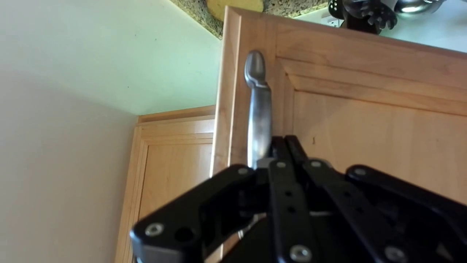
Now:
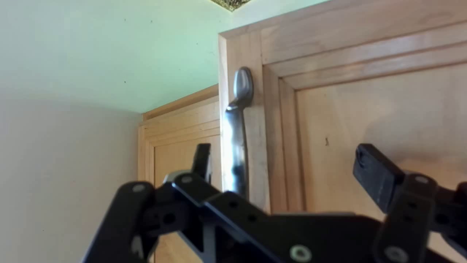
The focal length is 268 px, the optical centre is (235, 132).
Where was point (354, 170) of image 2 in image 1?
moved
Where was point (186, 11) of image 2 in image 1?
[185, 34]
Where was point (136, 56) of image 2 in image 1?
[140, 66]
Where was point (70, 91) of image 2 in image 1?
[83, 88]
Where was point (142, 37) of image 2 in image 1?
[146, 51]
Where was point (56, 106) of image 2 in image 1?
[70, 99]
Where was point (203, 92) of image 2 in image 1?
[199, 110]
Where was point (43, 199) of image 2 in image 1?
[48, 175]
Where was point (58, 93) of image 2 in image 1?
[74, 88]
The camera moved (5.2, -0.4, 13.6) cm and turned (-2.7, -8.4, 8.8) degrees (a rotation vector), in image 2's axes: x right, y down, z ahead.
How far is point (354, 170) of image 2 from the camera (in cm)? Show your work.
Same point in image 1: it moved, so can't triangulate
Depth ≈ 16.4 cm
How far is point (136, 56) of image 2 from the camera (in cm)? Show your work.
Same point in image 1: (140, 66)
Lens distortion: small
With the camera's turn undone = (140, 66) rotated by (2.7, 8.4, -8.8) degrees = (172, 68)
Shift in x = 172 - 136 = 36 px
Pixels from centre = 172 - 235 = -63 px
Depth = (focal length × move right - pixels from centre × move ahead) / shift = (268 × 5.2 - (-63) × 13.6) / 36 = (1393.6 - (-856.8)) / 36 = 2250.4 / 36 = 62.5 cm
